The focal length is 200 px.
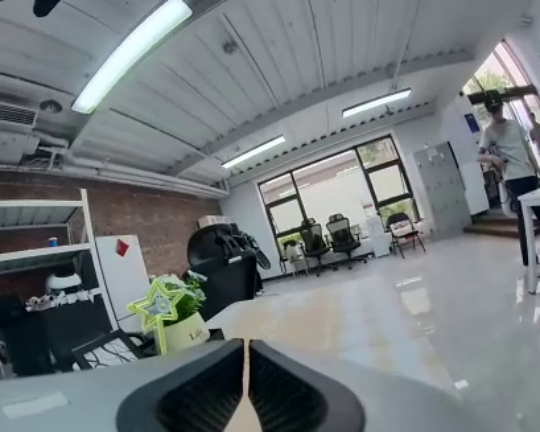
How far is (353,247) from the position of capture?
3.807m

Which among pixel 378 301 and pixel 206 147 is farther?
pixel 206 147

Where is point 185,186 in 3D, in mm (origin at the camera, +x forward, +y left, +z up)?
(3708, 1645, 601)

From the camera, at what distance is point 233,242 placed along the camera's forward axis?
3.103ft

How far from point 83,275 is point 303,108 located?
11.440 feet

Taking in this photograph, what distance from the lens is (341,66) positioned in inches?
93.13

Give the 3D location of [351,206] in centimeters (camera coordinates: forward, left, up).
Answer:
(433.9, -181.9, 22.9)

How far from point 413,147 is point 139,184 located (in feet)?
17.897

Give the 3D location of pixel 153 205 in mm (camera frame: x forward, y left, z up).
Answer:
(3095, 1984, 224)

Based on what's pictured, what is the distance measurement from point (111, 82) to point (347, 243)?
14.050ft

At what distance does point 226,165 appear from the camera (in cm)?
355.7

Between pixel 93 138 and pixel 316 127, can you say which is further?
pixel 316 127

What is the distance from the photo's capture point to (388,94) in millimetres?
2646

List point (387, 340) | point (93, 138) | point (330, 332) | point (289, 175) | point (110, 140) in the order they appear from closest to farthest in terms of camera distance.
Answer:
point (387, 340) < point (330, 332) < point (93, 138) < point (110, 140) < point (289, 175)

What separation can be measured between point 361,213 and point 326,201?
31.59 inches

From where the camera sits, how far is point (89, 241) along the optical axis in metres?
1.385

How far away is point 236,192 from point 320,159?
2137 millimetres

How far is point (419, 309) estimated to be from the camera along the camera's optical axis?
152.5cm

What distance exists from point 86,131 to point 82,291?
5.496 feet

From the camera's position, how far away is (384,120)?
406.7 centimetres

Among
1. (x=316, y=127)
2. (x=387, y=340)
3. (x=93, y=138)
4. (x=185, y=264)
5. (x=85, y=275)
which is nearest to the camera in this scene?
(x=387, y=340)

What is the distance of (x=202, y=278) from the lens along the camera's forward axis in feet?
1.418

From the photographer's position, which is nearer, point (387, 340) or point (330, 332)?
point (387, 340)
